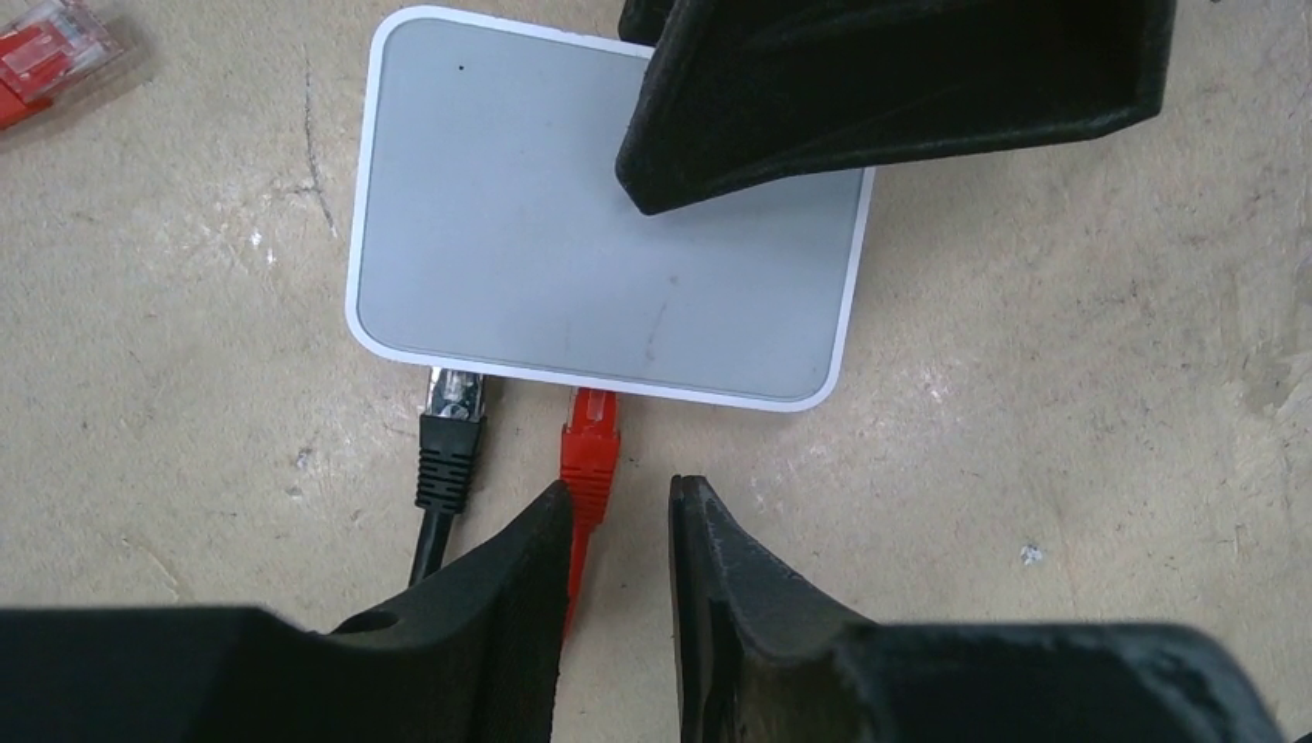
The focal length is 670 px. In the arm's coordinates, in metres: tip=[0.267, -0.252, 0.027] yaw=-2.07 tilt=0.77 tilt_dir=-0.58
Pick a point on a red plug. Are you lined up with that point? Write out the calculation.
Red plug: at (590, 434)
Where the gripper would land, going straight down: (627, 470)
Error right in the image ≈ -0.009 m
Error up in the image ≈ 0.011 m
Image right, in the arm's axes = (cos(yaw), sin(yaw)) = (cos(-2.07), sin(-2.07)) = (-0.479, -0.878)
Image up, in the arm's axes = (-sin(yaw), cos(yaw)) = (0.878, -0.479)
Move = error right × image right + error up × image up = -0.009 × (-0.479, -0.878) + 0.011 × (0.878, -0.479) = (0.014, 0.003) m
Target = tip + move = (0.267, -0.252) + (0.014, 0.003) = (0.281, -0.249) m
Distance to move = √(0.014² + 0.003²) = 0.014 m
Lined up (within 0.02 m)? 0.014 < 0.02, so yes
